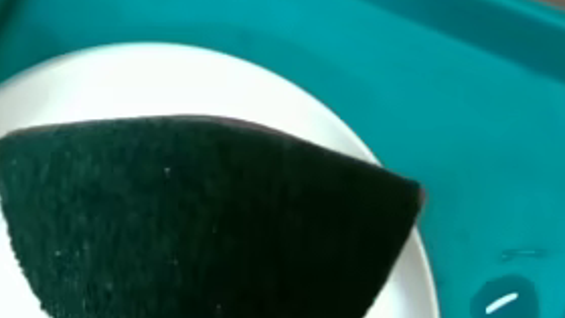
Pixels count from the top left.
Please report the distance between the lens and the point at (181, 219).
Close to 7.7 cm.
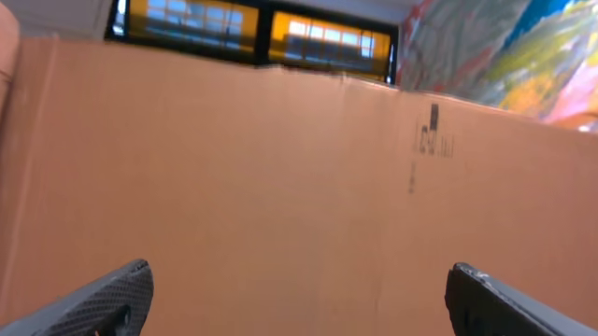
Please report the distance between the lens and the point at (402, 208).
Close to 69.6 cm.
